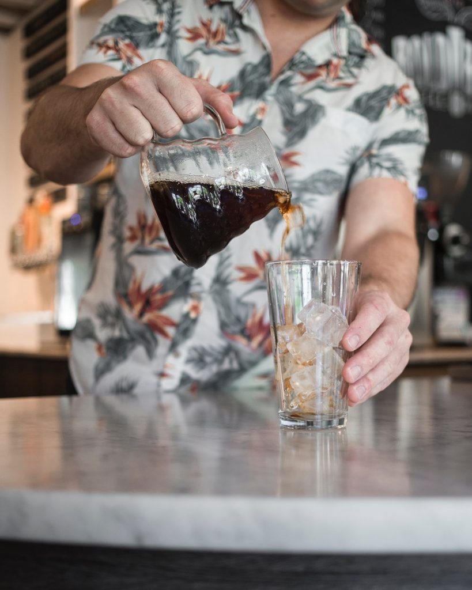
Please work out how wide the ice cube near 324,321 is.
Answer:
2.9 centimeters
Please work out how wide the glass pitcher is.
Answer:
12.1 centimeters
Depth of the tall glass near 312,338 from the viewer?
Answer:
101.6 centimeters
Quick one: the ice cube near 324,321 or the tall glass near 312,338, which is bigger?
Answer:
The tall glass
